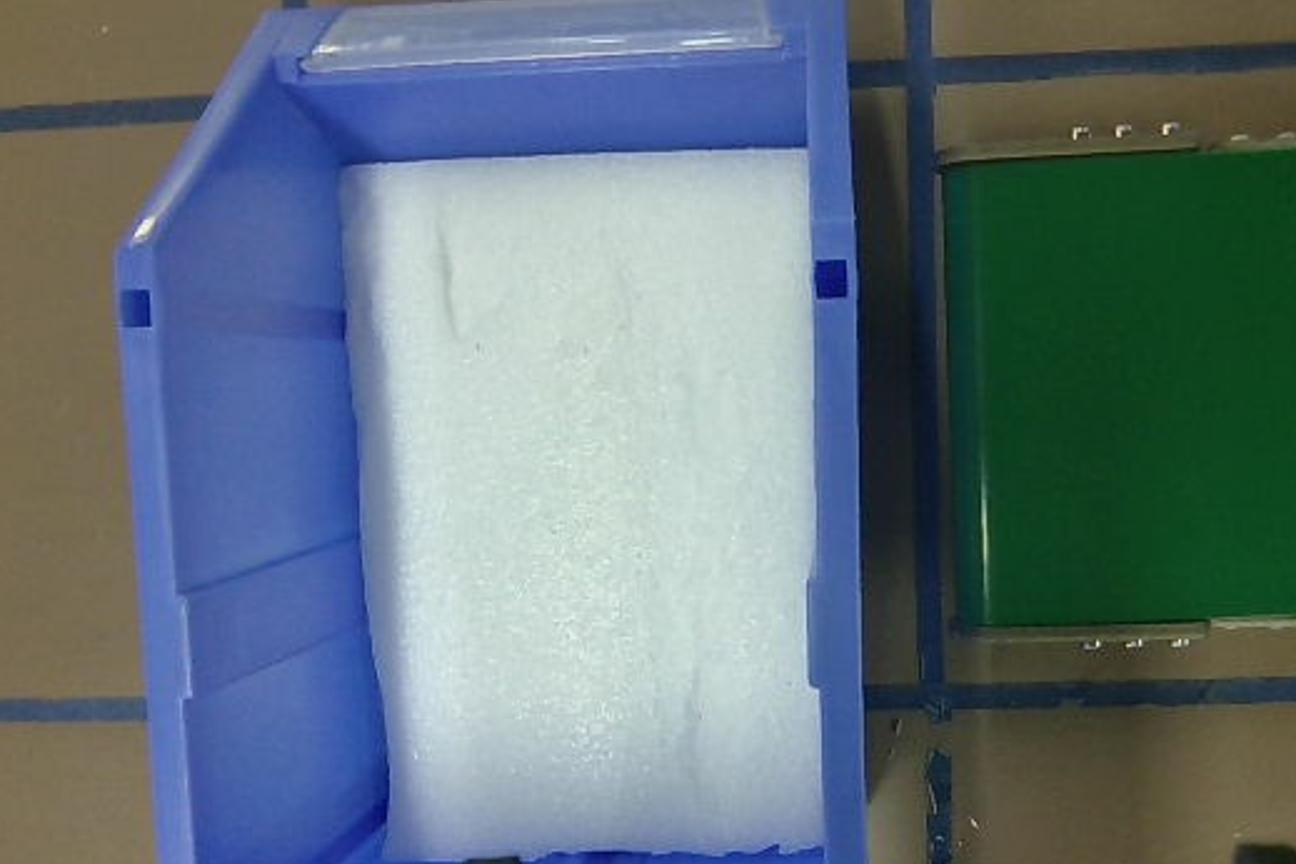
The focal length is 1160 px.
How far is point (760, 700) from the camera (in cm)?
42.0
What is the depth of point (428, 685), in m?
0.427
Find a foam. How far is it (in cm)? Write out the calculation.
Location: (585, 370)
Edges: (574, 158), (596, 847)
Size in pixels = sqrt((596 - 574)^2 + (847 - 158)^2) = 689 px
Actual size ≈ 25.1 cm
Depth = focal length * actual size / size in pixels = 1160 * 25.1 / 689 = 42.3 cm
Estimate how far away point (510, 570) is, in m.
0.424
